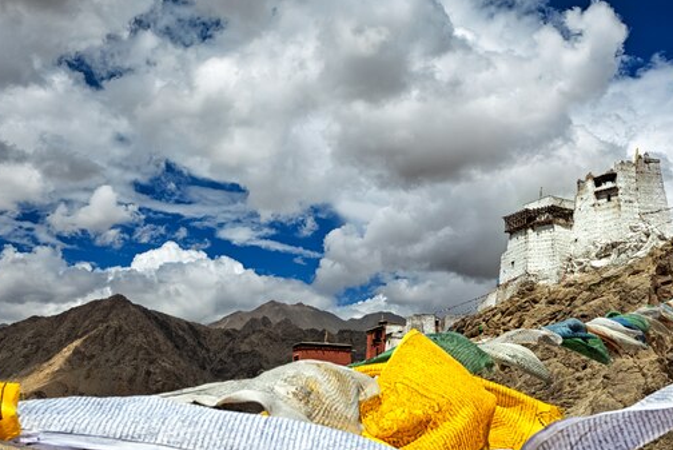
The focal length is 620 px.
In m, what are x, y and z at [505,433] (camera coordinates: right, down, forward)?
(1.04, 1.29, 3.77)

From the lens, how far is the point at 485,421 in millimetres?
3738

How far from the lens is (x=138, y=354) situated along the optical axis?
76.1 metres

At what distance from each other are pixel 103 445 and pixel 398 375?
2062 mm

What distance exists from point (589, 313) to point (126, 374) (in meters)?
63.0

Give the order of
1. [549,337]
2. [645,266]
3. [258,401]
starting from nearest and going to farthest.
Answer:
[258,401], [549,337], [645,266]

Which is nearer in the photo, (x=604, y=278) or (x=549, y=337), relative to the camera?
(x=549, y=337)

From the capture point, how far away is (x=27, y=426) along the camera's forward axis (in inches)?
92.4

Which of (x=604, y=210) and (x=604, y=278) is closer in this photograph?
(x=604, y=278)

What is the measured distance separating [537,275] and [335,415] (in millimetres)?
45011

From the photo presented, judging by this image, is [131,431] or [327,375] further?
[327,375]

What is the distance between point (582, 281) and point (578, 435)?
27.4 metres

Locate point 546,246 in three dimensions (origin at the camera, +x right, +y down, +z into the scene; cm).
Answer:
(1592, 162, 4642)

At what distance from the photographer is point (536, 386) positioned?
574 inches

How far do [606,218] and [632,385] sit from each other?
32.3 m

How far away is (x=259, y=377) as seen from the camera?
142 inches

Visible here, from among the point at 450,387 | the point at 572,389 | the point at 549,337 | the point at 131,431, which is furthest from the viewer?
the point at 572,389

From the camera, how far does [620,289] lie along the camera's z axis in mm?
20566

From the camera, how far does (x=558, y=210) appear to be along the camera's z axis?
153ft

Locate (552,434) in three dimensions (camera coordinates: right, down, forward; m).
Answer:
(0.80, 0.78, 2.25)

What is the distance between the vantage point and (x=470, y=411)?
369cm

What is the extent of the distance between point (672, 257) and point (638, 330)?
39.8 ft

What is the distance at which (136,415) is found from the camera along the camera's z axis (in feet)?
7.78
